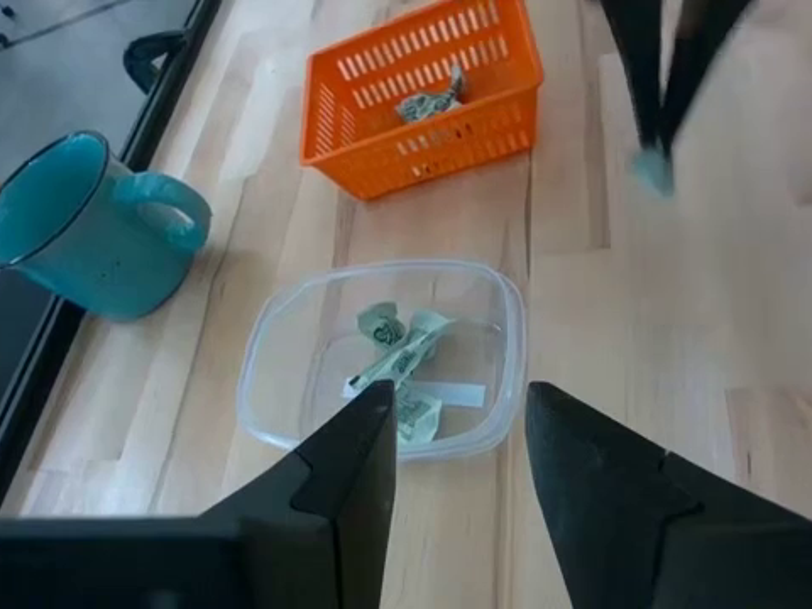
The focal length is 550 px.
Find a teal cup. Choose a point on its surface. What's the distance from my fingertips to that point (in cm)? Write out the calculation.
Where the fingertips would meet: at (463, 406), depth ≈ 11.0 cm
Teal cup: at (97, 227), depth ≈ 34.6 cm
Forward = object depth - fingertip depth = 34.6 - 11.0 = 23.6 cm
Right of the fingertips ≈ -21.0 cm
Down from the fingertips ≈ -7.2 cm
Distance = √(forward² + right² + down²) = √(23.6² + (-21.0)² + (-7.2)²) = 32.4 cm
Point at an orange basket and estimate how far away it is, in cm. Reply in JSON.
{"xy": [379, 154], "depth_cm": 33.2}
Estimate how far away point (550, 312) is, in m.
0.29
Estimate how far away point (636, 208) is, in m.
0.30
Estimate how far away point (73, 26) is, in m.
3.23
